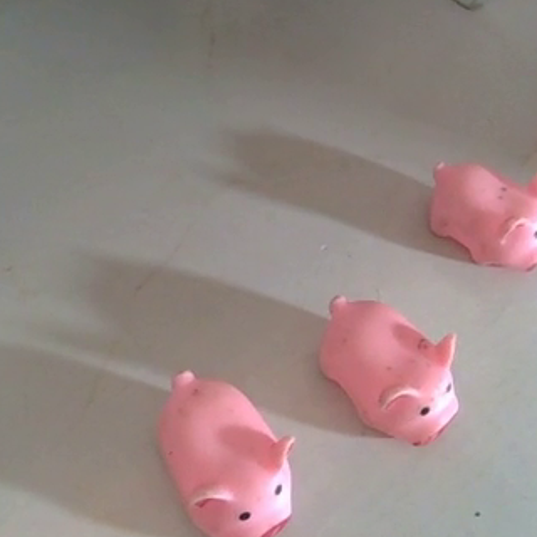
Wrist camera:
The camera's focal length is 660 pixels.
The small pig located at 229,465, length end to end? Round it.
Approx. 4 centimeters.
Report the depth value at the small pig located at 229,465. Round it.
Approx. 17 centimeters.
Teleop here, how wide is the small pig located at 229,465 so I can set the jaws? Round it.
Approx. 3 centimeters.
